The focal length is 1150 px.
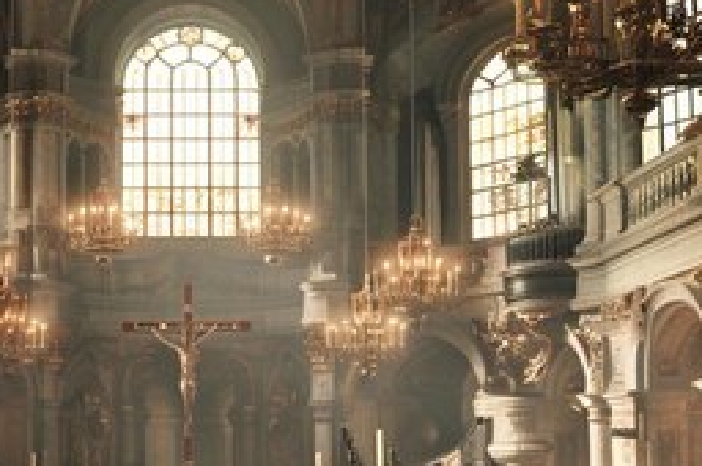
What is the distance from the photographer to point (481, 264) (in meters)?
23.9

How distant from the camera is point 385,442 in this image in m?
23.1

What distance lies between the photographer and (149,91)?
2678 cm

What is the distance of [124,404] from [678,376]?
38.5 ft

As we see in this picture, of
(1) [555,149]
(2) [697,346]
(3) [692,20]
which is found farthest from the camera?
(1) [555,149]

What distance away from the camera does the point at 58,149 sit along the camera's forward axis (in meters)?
24.6

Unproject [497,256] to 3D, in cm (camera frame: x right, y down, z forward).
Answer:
(285, 50, 2349)

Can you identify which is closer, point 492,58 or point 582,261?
point 582,261

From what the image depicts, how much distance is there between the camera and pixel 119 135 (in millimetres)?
26287

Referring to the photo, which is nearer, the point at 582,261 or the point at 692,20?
the point at 692,20

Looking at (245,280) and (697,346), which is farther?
(245,280)

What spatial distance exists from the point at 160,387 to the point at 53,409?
278cm

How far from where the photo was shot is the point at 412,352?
24.5 metres

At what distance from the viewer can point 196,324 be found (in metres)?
21.3

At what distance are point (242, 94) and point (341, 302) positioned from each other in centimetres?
599

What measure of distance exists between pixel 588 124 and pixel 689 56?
38.7 ft

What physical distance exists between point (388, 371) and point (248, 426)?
11.2 ft

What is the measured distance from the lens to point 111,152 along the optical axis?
26186mm

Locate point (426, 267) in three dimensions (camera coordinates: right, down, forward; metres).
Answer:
(1.18, 0.57, 18.85)

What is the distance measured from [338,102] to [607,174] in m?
6.84

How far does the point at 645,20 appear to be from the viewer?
9145 mm

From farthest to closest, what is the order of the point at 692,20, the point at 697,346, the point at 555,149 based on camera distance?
the point at 555,149 → the point at 697,346 → the point at 692,20

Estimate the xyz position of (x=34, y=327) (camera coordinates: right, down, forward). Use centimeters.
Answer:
(-545, 160, 1928)
